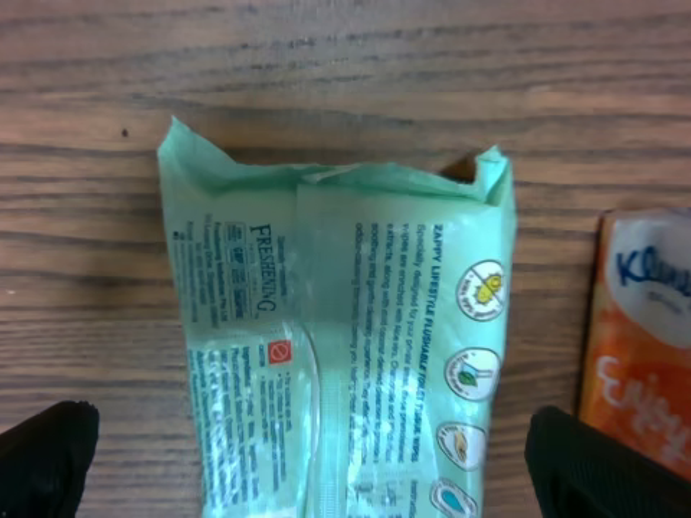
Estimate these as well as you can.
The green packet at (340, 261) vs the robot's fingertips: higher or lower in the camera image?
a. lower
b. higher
b.
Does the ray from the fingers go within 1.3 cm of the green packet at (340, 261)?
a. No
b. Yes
a.
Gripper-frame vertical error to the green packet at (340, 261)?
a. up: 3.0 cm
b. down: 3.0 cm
a.
